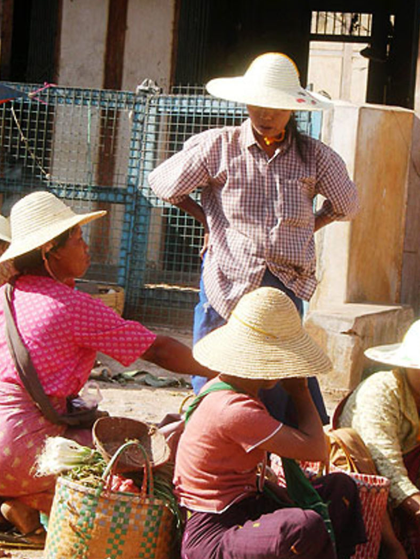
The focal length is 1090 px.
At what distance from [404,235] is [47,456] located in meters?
5.79

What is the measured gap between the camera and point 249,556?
3544 mm

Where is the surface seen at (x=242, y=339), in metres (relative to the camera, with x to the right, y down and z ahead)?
(0.11, 0.21, 3.74)

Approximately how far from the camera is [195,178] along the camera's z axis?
467 cm

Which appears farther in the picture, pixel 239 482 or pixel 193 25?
pixel 193 25

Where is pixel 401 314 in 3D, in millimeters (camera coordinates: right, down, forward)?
(1507, 272, 8523)

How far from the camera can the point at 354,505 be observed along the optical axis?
3896 millimetres

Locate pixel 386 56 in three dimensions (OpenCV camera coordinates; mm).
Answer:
(2094, -2649, 12868)

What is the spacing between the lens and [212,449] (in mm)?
3615

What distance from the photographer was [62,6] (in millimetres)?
11308

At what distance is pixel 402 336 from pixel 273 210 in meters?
4.25

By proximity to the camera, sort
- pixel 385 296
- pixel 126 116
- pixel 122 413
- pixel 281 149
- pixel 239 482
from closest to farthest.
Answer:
pixel 239 482, pixel 281 149, pixel 122 413, pixel 385 296, pixel 126 116

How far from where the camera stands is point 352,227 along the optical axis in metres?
8.32

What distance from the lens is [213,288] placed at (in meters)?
4.65

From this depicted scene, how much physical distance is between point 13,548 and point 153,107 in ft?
19.6

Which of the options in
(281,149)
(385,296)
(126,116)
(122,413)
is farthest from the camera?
(126,116)

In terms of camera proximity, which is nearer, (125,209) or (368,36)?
(125,209)

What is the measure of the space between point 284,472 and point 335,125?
16.1 feet

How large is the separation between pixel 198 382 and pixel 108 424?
2.22 ft

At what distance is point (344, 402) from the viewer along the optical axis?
4.69m

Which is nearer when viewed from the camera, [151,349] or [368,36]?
[151,349]

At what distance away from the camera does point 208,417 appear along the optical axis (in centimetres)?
361

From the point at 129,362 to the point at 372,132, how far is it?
4839 millimetres
